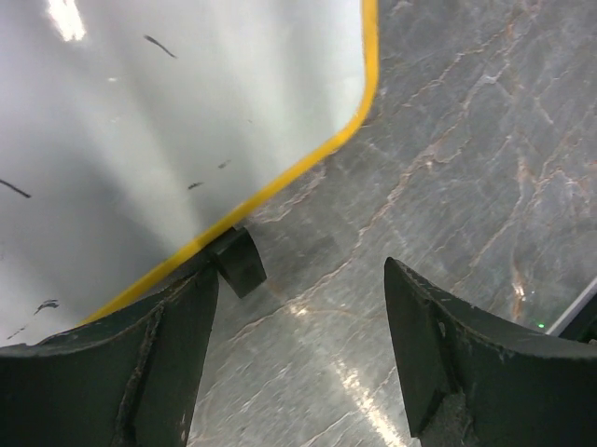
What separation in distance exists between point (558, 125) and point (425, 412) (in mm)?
219

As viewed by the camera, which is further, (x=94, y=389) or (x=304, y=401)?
(x=304, y=401)

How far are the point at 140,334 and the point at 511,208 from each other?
220 millimetres

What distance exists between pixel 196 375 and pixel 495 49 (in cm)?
22.5

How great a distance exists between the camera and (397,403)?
0.202m

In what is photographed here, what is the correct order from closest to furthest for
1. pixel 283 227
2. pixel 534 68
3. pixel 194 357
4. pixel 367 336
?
pixel 194 357 < pixel 283 227 < pixel 367 336 < pixel 534 68

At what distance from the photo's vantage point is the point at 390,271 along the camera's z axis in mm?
140

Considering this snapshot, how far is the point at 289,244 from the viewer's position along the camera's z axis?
6.56 inches

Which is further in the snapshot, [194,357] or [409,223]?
[409,223]

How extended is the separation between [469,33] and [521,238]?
0.417 feet

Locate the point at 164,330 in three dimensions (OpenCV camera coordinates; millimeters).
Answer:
(-36, 27, 95)

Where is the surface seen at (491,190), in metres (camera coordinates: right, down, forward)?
(0.110, -0.020, 0.215)

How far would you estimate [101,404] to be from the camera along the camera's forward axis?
67 mm

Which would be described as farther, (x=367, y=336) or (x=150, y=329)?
(x=367, y=336)

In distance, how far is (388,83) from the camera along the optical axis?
7.07 inches

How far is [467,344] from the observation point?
0.080 metres

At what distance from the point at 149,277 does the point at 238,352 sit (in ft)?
0.185

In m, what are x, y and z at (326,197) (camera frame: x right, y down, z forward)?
(0.010, -0.012, 0.172)

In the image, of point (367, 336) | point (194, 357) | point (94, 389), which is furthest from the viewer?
point (367, 336)

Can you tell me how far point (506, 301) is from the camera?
0.230m

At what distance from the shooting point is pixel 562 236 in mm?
247

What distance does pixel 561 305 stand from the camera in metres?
0.254
